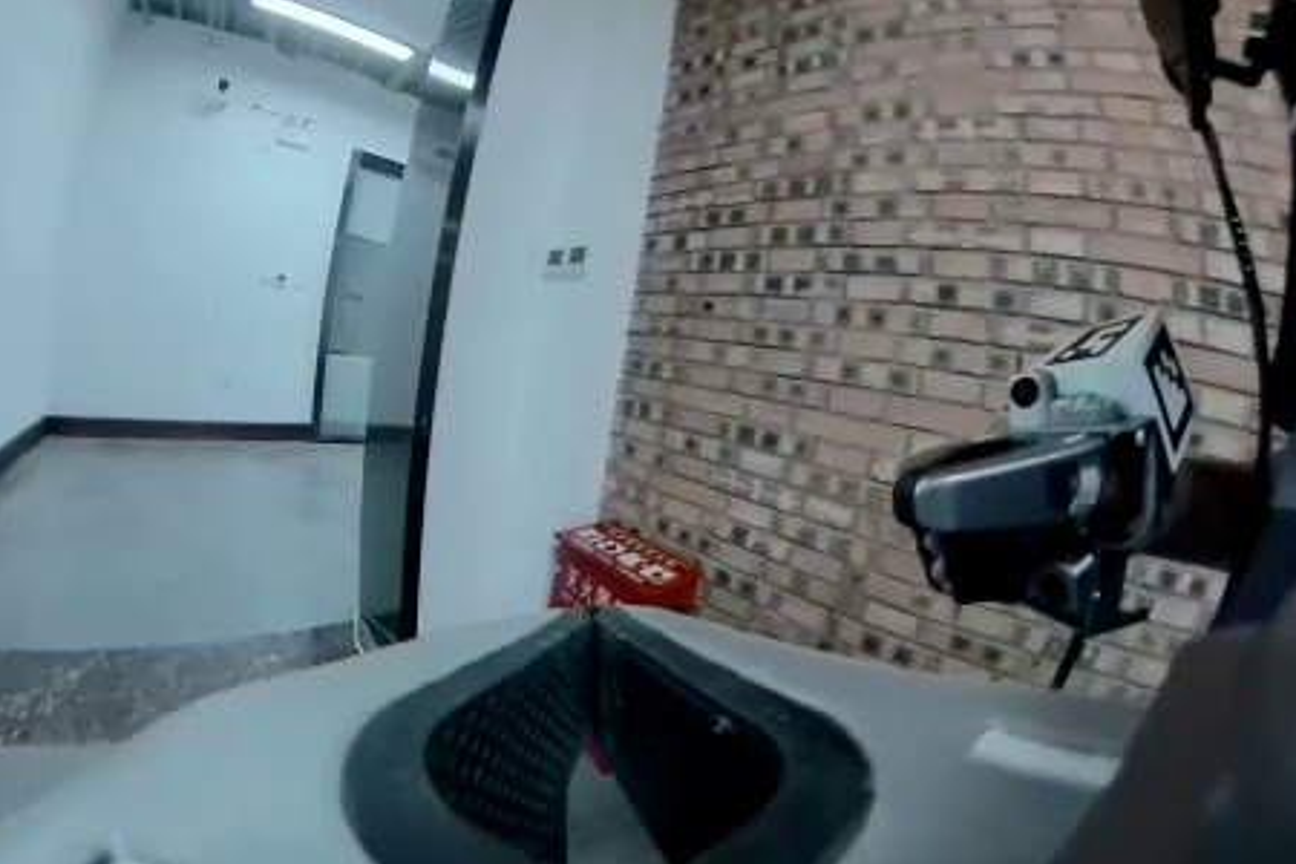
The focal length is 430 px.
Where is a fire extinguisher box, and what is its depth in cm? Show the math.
Position in the image: (603, 563)
Edges: (557, 563), (693, 567)
Size in the image = √((693 − 557)² + (567 − 563)²) = 136 px
True size ≈ 35.1 cm
Depth = focal length × true size / size in the image = 430 × 35.1 / 136 = 111.0 cm
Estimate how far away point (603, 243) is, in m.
1.191
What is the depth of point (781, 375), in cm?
95.6
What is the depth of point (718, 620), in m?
1.016
